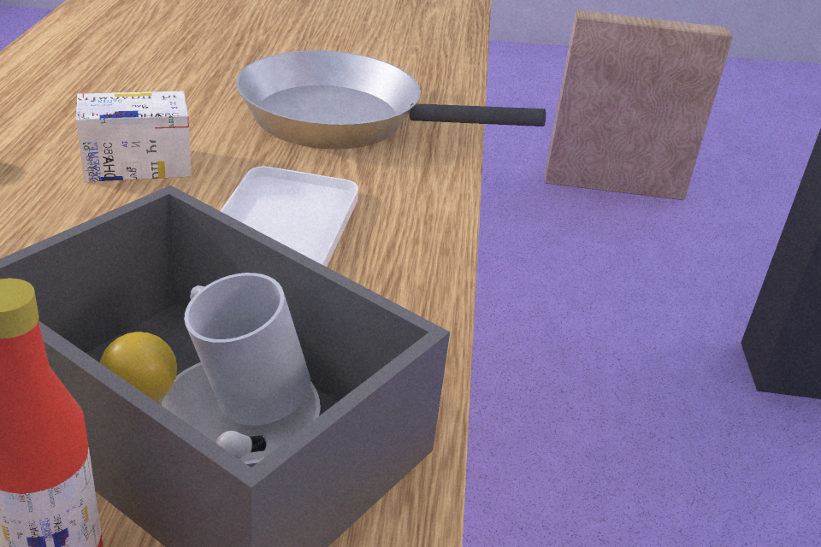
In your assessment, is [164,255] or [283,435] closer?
[283,435]

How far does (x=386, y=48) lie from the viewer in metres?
1.46

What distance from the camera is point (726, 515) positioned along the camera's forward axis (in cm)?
166.4

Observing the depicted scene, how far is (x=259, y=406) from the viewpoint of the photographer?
2.257 feet

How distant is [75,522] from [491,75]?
2927 mm

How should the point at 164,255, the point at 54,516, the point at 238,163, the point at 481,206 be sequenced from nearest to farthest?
the point at 54,516, the point at 164,255, the point at 238,163, the point at 481,206

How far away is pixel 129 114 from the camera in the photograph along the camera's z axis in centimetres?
100.9

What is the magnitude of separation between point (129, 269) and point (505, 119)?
531 millimetres

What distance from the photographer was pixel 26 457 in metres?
0.50

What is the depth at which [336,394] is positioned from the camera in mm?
763

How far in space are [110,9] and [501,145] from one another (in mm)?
1553

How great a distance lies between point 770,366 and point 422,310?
1.28 metres

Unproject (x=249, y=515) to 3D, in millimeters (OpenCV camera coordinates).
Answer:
(-95, 143, 544)

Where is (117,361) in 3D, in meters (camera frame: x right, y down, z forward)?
(-0.213, 0.064, 0.671)

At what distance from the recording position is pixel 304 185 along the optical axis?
1.06 meters

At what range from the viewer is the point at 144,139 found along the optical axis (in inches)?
40.19

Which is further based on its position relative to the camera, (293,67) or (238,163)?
(293,67)
